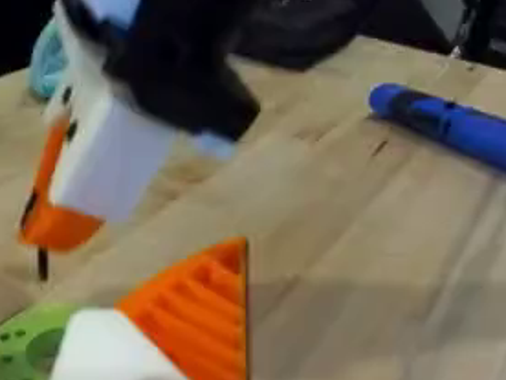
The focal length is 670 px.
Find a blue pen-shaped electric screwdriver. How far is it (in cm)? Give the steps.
Pixel: (495, 140)
Edge pixels: (464, 152), (480, 112)
Size in the image = sqrt((480 - 464)^2 + (152 - 112)^2) = 43 px
Physical size: about 4.3 cm
Depth = focal length * physical size / size in the image = 670 * 4.3 / 43 = 67.0 cm
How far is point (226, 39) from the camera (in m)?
0.26
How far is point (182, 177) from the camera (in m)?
0.60
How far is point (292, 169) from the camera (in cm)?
62.3
